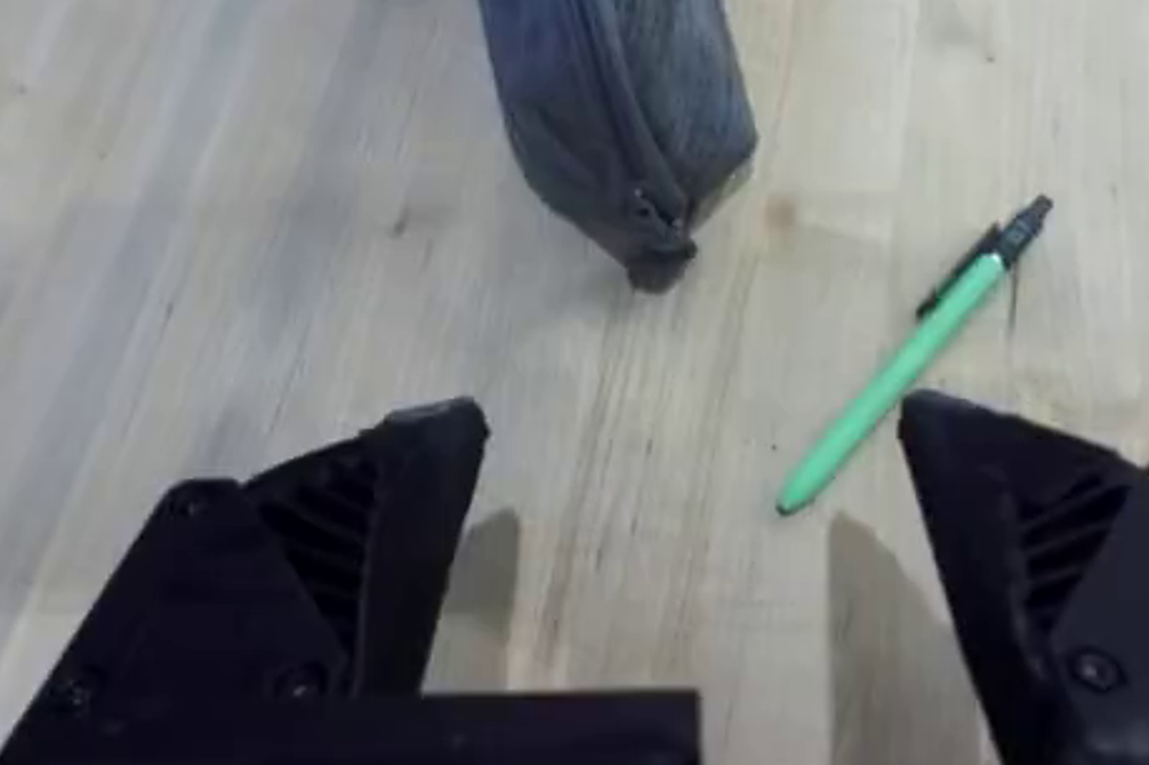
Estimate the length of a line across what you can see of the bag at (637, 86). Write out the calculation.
True span ≈ 7.8 cm
Endpoints: (502, 119), (738, 62)
Span in pixels = √((738 − 502)² + (119 − 62)²) = 243 px
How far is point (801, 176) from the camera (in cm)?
32.5
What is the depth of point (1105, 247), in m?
0.326
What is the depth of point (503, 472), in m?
0.284
